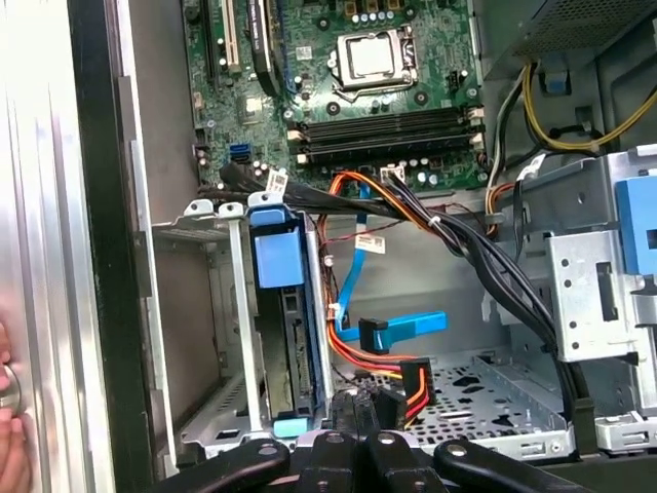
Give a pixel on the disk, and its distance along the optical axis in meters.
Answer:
[290,339], 0.208 meters

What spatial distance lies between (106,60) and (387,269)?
25.5 cm

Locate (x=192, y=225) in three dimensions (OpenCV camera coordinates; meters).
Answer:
(-0.074, -0.015, 0.224)

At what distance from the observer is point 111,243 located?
0.619ft

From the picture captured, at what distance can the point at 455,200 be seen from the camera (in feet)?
1.155

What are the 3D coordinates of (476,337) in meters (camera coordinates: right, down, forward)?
(0.132, 0.075, 0.357)

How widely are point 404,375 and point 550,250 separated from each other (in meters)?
0.095

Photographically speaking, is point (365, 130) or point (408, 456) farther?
point (365, 130)

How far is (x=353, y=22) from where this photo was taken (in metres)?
0.343

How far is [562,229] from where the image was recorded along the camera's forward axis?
245mm

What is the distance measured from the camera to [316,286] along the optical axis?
214mm

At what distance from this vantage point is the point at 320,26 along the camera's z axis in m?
0.348

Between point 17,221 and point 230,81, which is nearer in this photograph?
point 230,81

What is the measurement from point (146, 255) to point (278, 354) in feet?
0.267

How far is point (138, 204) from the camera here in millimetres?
195

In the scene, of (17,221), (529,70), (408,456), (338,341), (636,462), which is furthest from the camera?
(17,221)

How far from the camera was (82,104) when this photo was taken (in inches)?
7.49

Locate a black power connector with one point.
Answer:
(413, 386)

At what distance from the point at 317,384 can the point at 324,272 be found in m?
0.091
